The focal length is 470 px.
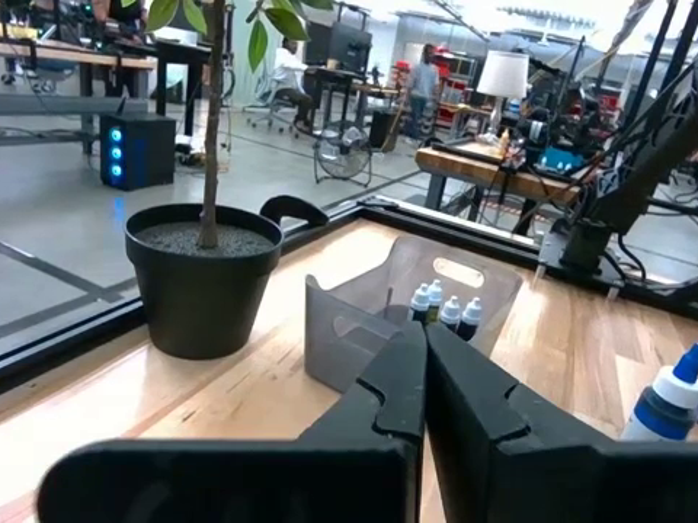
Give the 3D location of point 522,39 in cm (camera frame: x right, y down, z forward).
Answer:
(146.0, -186.1, 384.2)

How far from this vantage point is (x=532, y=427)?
5.9 centimetres

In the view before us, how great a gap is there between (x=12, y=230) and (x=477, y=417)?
282.2 centimetres

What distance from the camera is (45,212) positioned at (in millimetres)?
2613

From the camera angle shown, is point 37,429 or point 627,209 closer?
point 37,429

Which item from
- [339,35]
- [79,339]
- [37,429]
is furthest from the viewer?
[339,35]

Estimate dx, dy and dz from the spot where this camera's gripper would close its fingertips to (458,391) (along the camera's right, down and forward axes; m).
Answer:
(-0.002, 0.000, -0.036)

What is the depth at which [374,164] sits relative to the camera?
4.311 metres

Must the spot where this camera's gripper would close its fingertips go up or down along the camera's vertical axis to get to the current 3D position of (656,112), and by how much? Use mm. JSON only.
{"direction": "up", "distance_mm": 199}

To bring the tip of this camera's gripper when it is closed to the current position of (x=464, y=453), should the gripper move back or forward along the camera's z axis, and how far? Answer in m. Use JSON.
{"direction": "back", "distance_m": 0.039}

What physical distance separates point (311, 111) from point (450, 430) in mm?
4666

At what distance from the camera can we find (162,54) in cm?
306.4

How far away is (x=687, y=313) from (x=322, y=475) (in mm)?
762

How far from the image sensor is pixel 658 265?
2.686m

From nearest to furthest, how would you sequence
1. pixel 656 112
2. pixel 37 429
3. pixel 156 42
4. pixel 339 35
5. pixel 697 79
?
pixel 37 429 → pixel 697 79 → pixel 656 112 → pixel 156 42 → pixel 339 35

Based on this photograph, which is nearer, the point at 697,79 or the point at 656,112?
the point at 697,79

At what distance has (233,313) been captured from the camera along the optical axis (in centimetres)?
37.8

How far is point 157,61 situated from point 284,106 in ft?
5.894

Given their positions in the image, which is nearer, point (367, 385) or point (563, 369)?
point (367, 385)

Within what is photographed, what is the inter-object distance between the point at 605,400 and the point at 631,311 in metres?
0.260

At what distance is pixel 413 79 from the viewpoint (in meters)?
4.312

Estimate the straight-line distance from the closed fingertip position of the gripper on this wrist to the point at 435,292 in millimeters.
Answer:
380

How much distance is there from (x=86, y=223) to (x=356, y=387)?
2872 mm

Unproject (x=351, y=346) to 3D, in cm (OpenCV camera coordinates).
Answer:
(0.2, 6.4, 35.8)

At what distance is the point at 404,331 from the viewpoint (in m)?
0.098

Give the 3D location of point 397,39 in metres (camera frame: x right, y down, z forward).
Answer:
(0.482, -2.161, 4.572)

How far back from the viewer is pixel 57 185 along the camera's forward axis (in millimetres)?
3011
